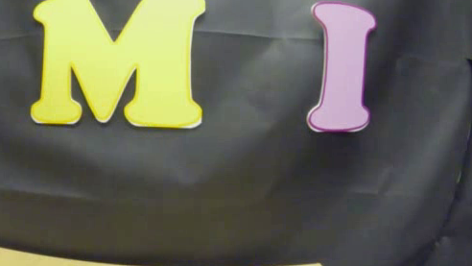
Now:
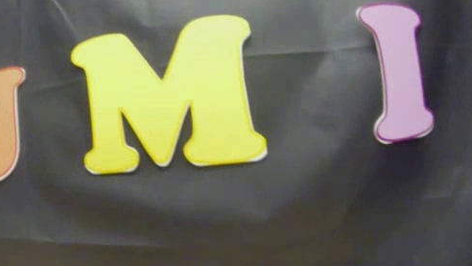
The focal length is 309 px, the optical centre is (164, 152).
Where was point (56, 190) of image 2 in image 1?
[0, 137]
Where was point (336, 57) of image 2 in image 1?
[283, 44]
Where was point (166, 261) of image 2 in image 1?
[94, 216]
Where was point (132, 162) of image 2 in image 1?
[75, 116]
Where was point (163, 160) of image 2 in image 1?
[104, 117]
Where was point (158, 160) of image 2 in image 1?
[99, 117]
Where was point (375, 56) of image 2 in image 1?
[321, 49]
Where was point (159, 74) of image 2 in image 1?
[113, 36]
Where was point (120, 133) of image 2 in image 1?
[67, 87]
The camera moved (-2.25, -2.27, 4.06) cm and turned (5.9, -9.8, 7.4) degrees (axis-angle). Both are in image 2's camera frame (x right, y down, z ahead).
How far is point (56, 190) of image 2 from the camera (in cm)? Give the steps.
Match in image 1: (0, 137)
Lens distortion: too large to triangulate
Depth ≈ 73.7 cm
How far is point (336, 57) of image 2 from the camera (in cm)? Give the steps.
Match in image 1: (283, 44)
Lens distortion: too large to triangulate
Depth ≈ 53.7 cm
